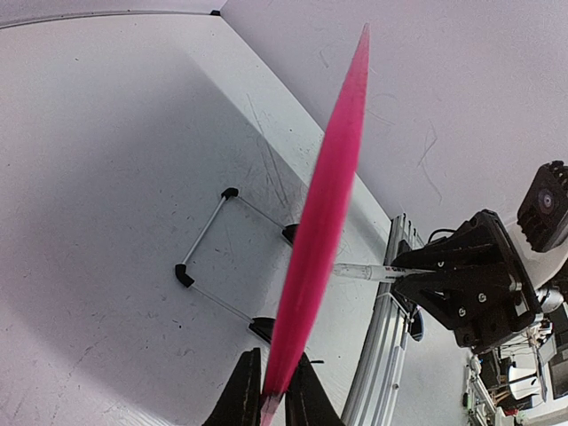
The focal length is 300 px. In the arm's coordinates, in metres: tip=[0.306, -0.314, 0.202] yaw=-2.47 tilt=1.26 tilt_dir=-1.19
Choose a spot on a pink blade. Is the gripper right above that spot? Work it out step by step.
Pink blade: pixel (316, 241)
Going straight down, the gripper lands at: (126, 381)
Gap right in the image ~ -0.042 m (as if seen from straight overhead; perspective puts the point's pixel right of the landing spot)
Gap up in the image ~ 0.002 m
Image right, in the arm's axes = (cos(yaw), sin(yaw)) = (cos(-2.47), sin(-2.47)) = (-0.783, -0.622)
Image up, in the arm's axes = (-sin(yaw), cos(yaw)) = (0.622, -0.783)
Move = gap right * image right + gap up * image up = -0.042 * (-0.783, -0.622) + 0.002 * (0.622, -0.783) = (0.034, 0.025) m
Goal = tip + move = (0.306, -0.314) + (0.034, 0.025) = (0.340, -0.289) m
Distance to move = sqrt(0.034**2 + 0.025**2) = 0.042 m
Lined up (within 0.02 m)? 0.042 >= 0.02, so no
